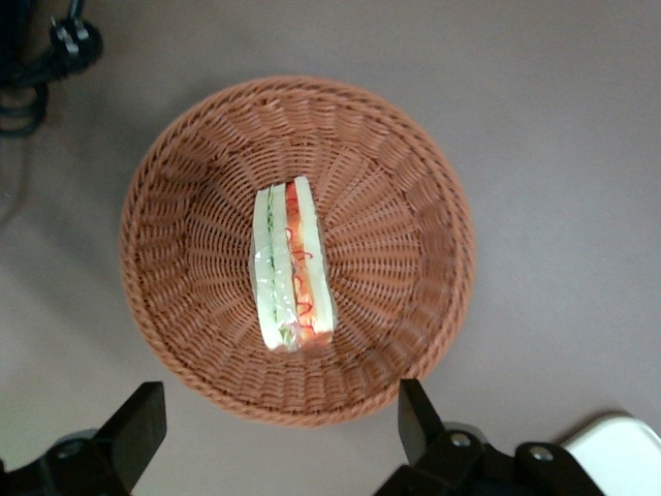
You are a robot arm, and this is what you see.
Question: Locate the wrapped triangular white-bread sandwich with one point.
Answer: 292,265

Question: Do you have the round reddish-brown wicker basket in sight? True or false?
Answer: True.

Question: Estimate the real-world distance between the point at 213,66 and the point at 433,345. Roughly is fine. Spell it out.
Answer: Twelve inches.

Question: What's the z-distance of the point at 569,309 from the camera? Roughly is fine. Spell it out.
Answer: Fifteen inches.

